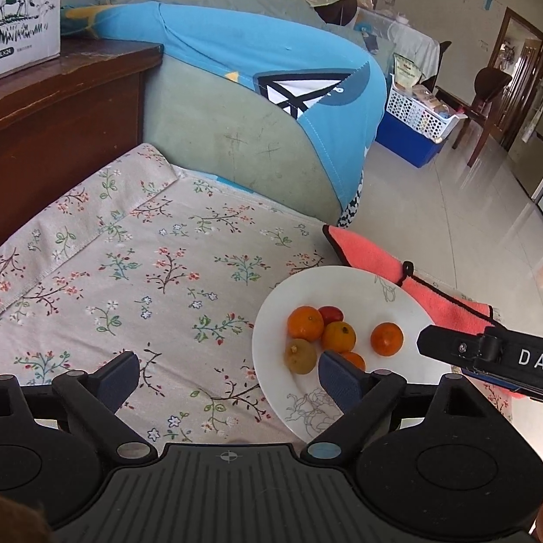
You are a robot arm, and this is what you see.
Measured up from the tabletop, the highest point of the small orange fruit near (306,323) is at three centimetres.
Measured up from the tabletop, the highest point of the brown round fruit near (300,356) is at three centimetres.
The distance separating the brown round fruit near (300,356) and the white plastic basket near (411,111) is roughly one hundred sixty-five centimetres.
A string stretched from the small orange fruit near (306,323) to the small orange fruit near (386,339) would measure eight centimetres.
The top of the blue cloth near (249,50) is twenty-three centimetres above the tabletop.
